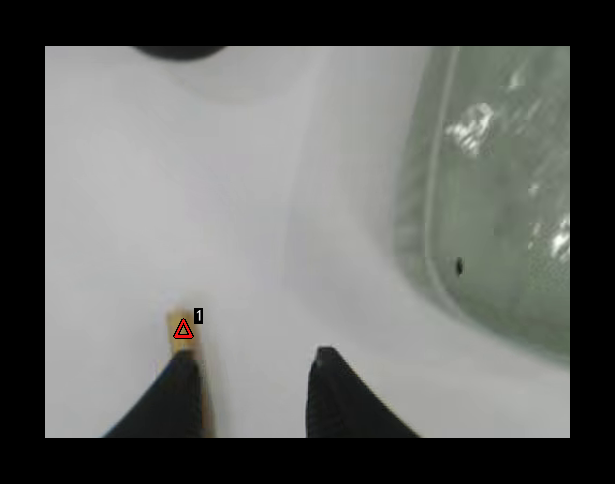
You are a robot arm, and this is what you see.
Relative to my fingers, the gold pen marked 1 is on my left.
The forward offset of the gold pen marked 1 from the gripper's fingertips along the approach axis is 12 centimetres.
